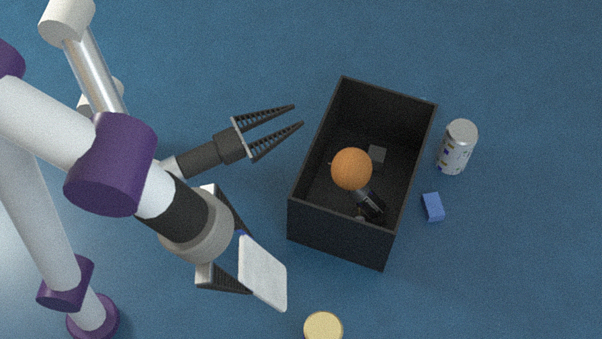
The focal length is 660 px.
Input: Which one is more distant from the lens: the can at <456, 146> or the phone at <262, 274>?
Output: Of the can at <456, 146> and the phone at <262, 274>, the one with the larger depth is the can.
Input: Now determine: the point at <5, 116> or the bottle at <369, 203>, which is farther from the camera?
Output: Depth comparison of the point at <5, 116> and the bottle at <369, 203>: the farther is the bottle at <369, 203>.
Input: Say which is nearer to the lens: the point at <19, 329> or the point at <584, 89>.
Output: Checking the point at <19, 329> against the point at <584, 89>, the one with less depth is the point at <19, 329>.
